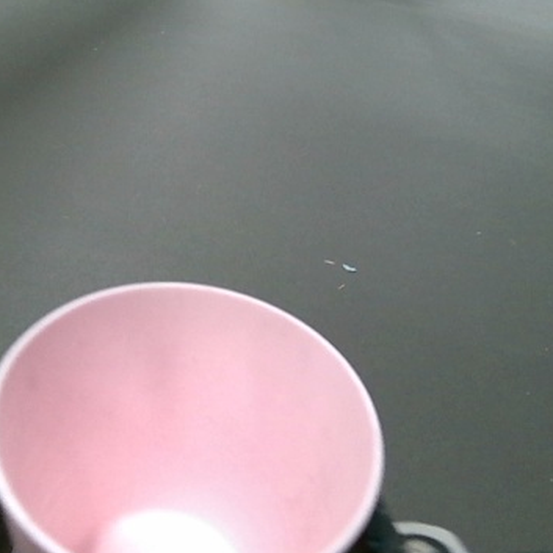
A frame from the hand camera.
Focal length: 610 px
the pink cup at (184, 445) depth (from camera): 0.17 m
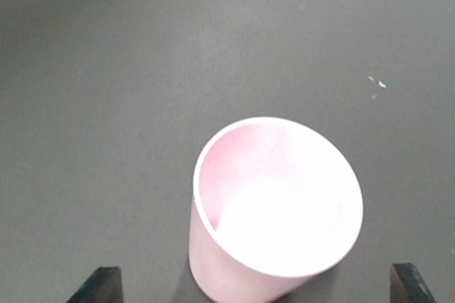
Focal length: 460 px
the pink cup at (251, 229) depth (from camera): 0.27 m
